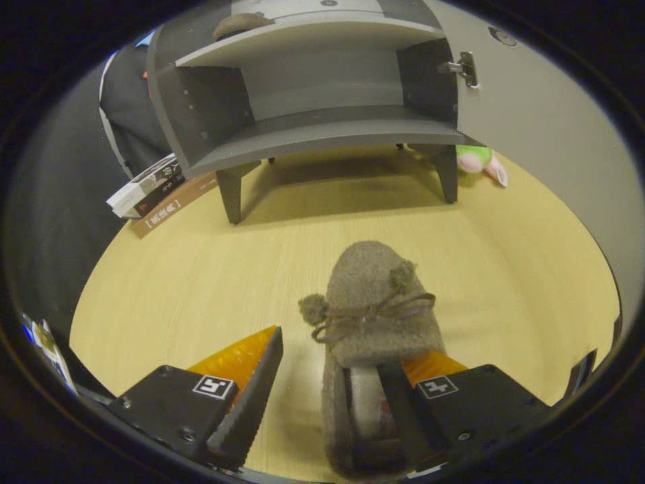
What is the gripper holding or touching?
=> Its right finger is at the opening of a fuzzy brown slipper with a bow.
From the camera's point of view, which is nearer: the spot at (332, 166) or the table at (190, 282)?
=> table at (190, 282)
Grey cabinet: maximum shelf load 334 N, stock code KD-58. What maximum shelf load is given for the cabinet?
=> 334 N
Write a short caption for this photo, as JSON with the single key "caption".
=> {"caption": "A gripper with a fuzzy brown slipper on a wooden tabletop, in front of a small grey cabinet"}
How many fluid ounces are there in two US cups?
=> Two US cups hold 16 US fluid ounces.
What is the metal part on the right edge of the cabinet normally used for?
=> It is a hinge, which lets a door swing open and closed.
